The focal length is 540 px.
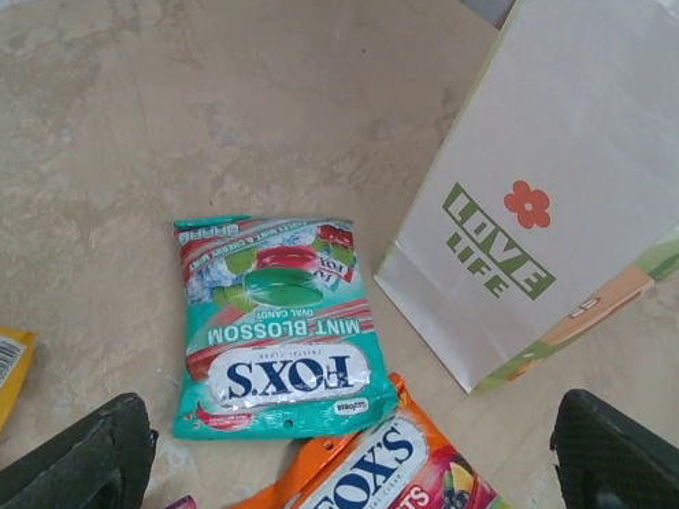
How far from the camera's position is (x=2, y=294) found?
1.112ft

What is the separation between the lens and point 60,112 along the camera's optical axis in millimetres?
421

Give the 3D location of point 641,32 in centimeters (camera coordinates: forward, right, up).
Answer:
(18.9, 11.1, 8.1)

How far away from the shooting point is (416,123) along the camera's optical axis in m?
0.512

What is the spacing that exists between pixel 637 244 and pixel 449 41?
43.3 cm

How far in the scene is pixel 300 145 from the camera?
46.3cm

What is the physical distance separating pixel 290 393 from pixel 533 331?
0.146 meters

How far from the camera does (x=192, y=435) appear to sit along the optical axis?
0.310 meters

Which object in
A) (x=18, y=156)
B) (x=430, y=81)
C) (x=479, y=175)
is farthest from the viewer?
(x=430, y=81)

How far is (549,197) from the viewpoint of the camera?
10.00 inches

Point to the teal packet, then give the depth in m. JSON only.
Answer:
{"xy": [271, 333], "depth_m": 0.329}

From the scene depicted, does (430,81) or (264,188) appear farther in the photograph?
(430,81)

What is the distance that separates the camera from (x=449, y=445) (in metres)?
0.335

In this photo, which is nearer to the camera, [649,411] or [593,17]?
[593,17]

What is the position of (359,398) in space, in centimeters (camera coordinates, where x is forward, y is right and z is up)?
(33.5, 1.2, -9.0)

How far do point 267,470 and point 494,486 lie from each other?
0.148 metres

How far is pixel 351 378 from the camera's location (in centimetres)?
33.1

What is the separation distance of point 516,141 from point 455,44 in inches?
15.52
